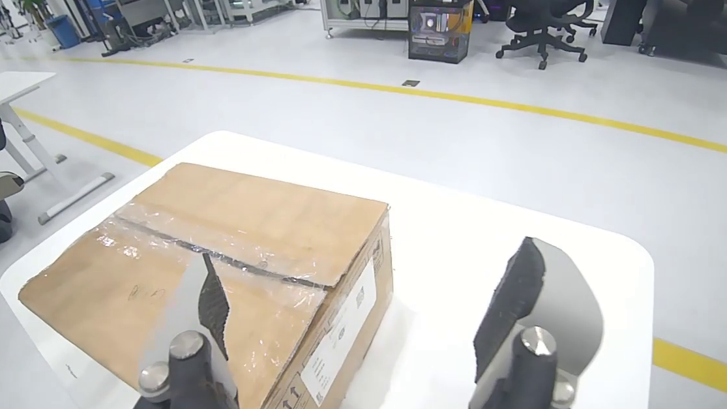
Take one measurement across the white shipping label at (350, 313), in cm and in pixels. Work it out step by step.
True size ≈ 12.7 cm
Edge pixels: (309, 392), (374, 269)
Size in the image = √((374 − 309)² + (392 − 269)²) = 139 px
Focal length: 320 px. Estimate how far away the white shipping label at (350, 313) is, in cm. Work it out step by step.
Depth = focal length × true size ÷ size in the image = 320 × 12.7 ÷ 139 = 29.2 cm
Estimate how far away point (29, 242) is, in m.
1.56
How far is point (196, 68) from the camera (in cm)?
314.8
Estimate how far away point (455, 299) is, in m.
0.42
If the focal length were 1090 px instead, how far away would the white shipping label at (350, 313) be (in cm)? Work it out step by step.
Depth = focal length × true size ÷ size in the image = 1090 × 12.7 ÷ 139 = 99.6 cm
